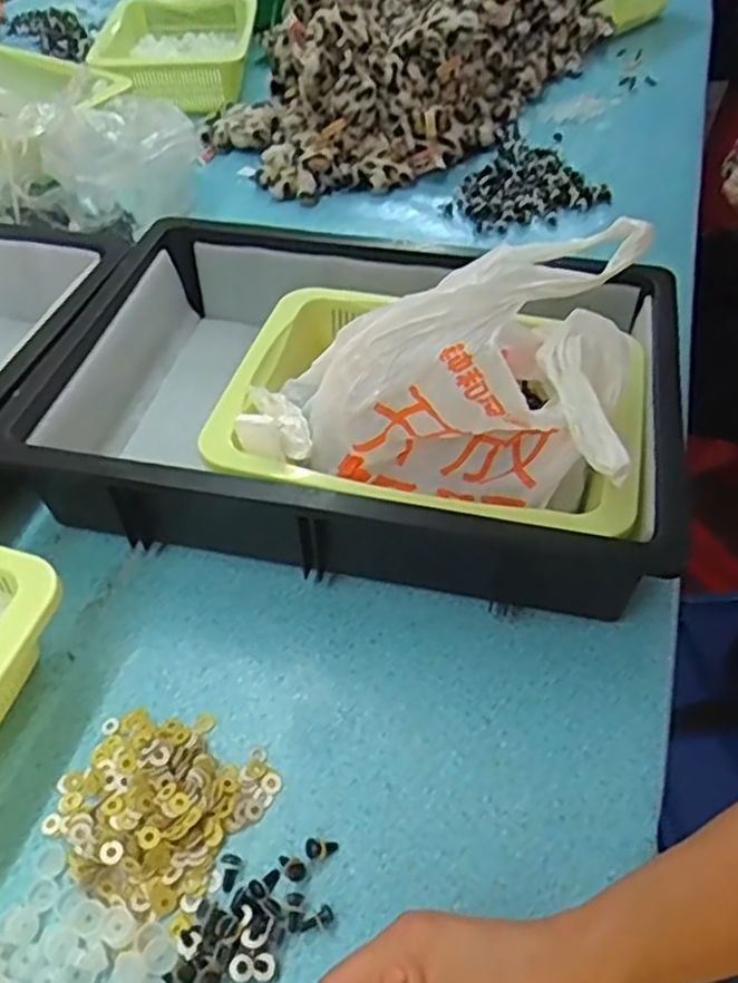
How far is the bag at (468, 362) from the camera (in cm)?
49.3
